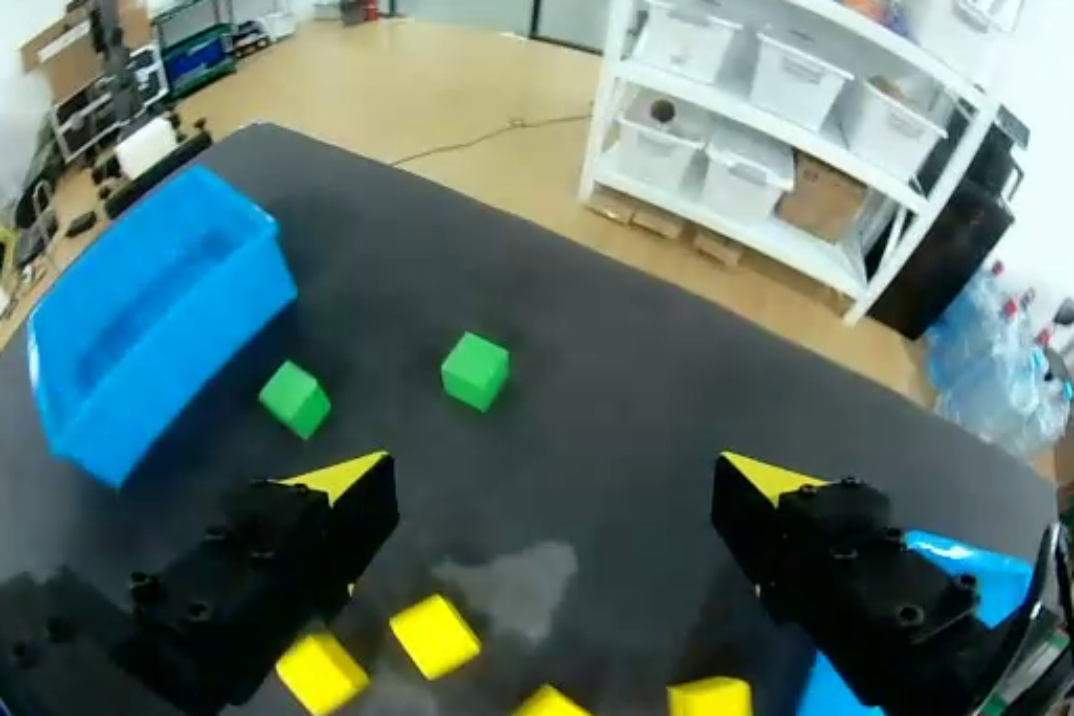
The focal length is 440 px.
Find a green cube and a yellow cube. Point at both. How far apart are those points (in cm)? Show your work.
Green cube: at (476, 371), depth ≈ 24.8 cm
Yellow cube: at (434, 633), depth ≈ 15.0 cm
Offset across the image ≈ 10.8 cm
Depth offset = 24.8 − 15.0 = 9.8 cm
Straight-line distance = √(offset across the image² + depth offset²) = √(10.8² + 9.8²) = 14.6 cm
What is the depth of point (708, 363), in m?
0.308
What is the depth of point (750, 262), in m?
1.530
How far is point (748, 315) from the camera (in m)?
1.362
